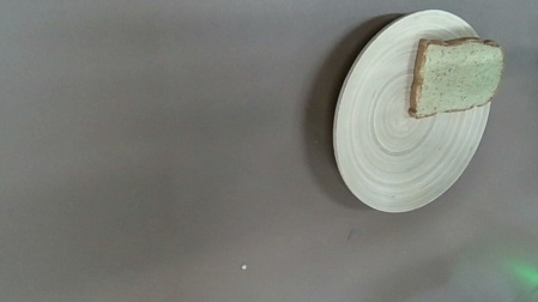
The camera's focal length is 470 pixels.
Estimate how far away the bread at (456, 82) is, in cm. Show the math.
True size ≈ 11.0 cm
Edge pixels: (456, 38), (456, 112)
Apparent size = 112 - 38 = 74 px
Distance from the camera = focal length · true size / apparent size = 470 · 11.0 / 74 = 69.9 cm
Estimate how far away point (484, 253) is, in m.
0.922
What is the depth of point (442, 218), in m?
0.833
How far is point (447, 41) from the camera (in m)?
0.664
